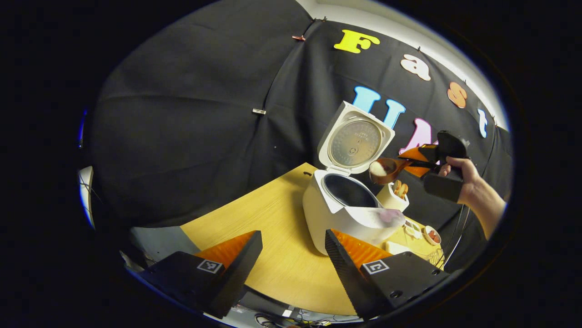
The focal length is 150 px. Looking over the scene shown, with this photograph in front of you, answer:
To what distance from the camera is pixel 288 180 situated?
635 mm

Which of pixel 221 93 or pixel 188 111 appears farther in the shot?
pixel 221 93

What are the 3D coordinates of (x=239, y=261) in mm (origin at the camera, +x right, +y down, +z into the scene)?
(-40, 80, 83)

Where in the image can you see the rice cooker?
[350,205]

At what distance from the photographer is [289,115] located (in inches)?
34.56

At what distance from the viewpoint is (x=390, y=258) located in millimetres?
64

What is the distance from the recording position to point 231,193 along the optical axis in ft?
3.34

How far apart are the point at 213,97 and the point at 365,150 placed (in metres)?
0.70

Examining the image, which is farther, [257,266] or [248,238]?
[257,266]

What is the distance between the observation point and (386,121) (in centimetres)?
68.0

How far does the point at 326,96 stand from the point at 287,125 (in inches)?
12.92

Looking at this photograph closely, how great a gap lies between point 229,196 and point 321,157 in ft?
2.78

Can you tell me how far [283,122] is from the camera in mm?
901

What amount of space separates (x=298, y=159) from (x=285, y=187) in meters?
0.41

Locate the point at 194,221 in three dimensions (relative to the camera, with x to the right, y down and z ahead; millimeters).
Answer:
(-240, 149, 274)

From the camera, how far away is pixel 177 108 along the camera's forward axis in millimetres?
406

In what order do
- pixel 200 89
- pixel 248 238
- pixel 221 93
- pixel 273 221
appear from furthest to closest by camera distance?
1. pixel 221 93
2. pixel 200 89
3. pixel 273 221
4. pixel 248 238

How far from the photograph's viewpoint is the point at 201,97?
0.48 m

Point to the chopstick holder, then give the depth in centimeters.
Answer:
(394,197), 49.3 centimeters
